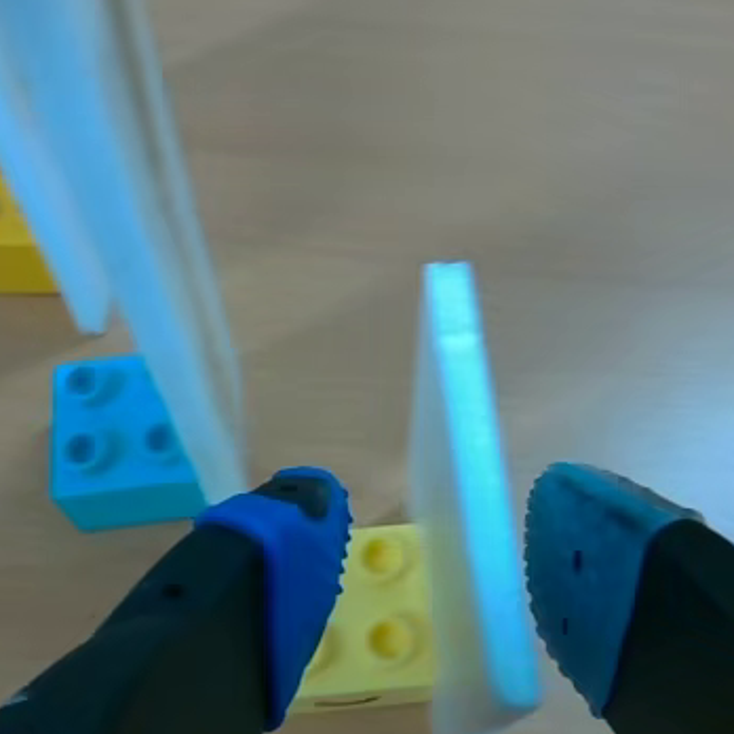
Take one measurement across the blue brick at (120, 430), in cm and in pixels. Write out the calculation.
True size ≈ 3.6 cm
Edges: (112, 357), (132, 526)
Size in pixels = √((132 - 112)² + (526 - 357)²) = 170 px
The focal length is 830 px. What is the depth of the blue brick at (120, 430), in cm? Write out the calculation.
Depth = focal length × true size / size in pixels = 830 × 3.6 / 170 = 17.6 cm
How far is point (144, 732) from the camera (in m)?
0.08
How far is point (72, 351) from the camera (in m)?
0.20
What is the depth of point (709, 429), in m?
0.19
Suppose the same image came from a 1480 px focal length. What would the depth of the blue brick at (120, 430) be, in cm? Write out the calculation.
Depth = focal length × true size / size in pixels = 1480 × 3.6 / 170 = 31.3 cm
